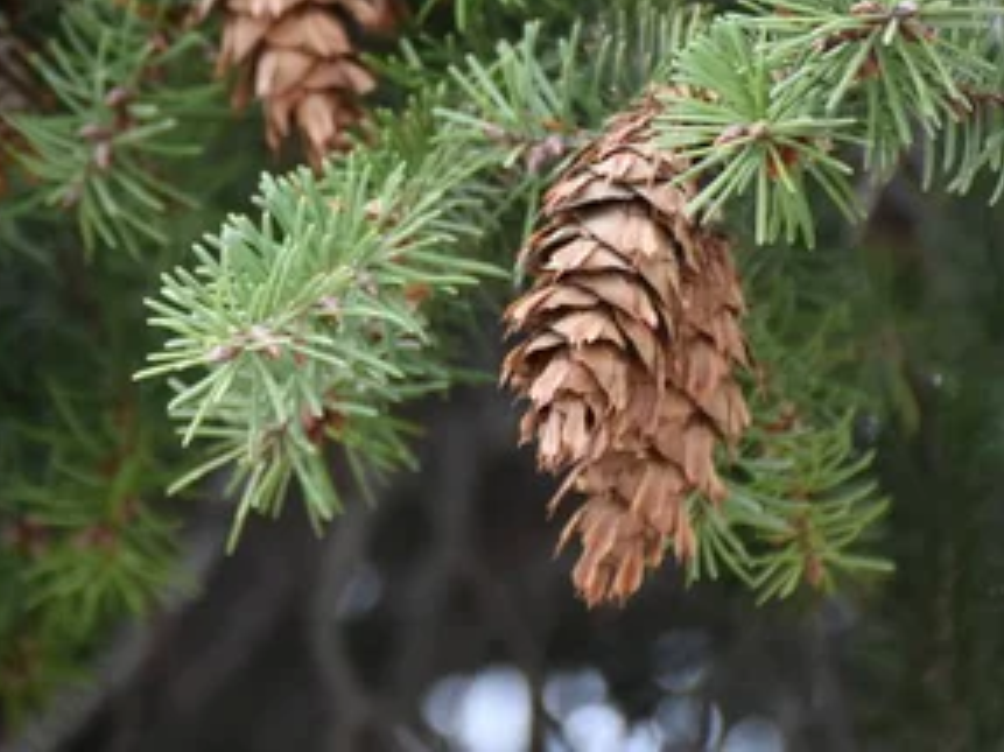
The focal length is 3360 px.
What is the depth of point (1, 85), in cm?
56.2
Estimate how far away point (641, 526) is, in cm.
45.2
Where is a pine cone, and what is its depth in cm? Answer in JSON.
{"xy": [627, 355], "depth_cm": 45.7}
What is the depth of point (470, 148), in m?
0.509
